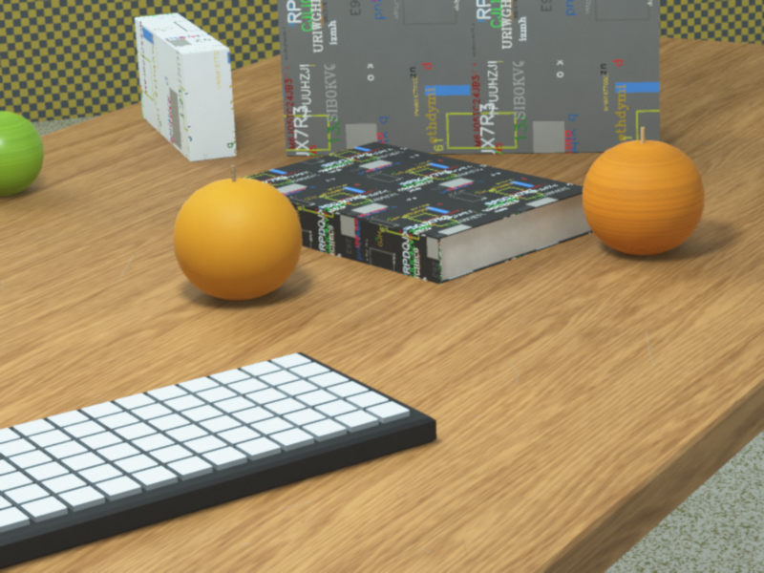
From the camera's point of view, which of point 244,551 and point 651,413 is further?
point 651,413

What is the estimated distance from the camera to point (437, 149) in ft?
5.28

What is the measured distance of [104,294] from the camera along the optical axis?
4.295ft

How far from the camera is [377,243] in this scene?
4.373ft

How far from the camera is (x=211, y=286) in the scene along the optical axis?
1.26 metres

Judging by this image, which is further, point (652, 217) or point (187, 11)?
point (187, 11)

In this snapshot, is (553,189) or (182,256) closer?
(182,256)

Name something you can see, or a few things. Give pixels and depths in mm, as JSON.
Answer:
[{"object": "book", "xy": [425, 210], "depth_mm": 1351}]

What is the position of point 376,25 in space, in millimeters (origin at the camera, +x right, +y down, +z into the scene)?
(-4, -200, 1584)

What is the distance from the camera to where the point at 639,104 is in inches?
62.14

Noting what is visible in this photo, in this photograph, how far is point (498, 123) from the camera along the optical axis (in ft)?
5.24

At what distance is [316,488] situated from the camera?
1002mm

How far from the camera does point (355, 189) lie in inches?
55.43

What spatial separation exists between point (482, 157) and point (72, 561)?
0.73m

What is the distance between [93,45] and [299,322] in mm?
3572

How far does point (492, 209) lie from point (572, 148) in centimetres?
26.7

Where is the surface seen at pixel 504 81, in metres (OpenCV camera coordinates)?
(0.094, -0.157, 1.586)

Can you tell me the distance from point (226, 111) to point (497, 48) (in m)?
0.22
